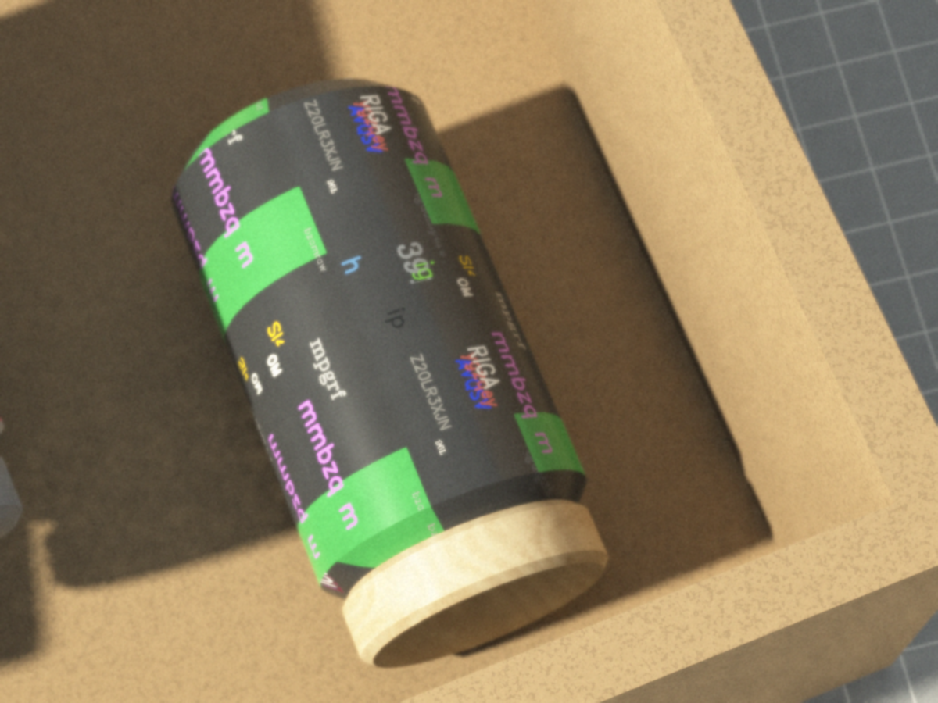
Report the depth value at the jar near <386, 370>. Round it. Tell me briefly.

51 cm, roughly.

Checking: how far is the point at <110, 328> from my camera right now? Round it. Tell me briefly.

I'd estimate 58 cm.

Kindly provide the distance between the point at <66, 316> and the jar near <386, 370>. Round it. Tell me briefly.

Close to 11 cm.

how far between the point at <481, 63> and the point at <765, 521>
Round it. Tell me briefly.

I get 14 cm.

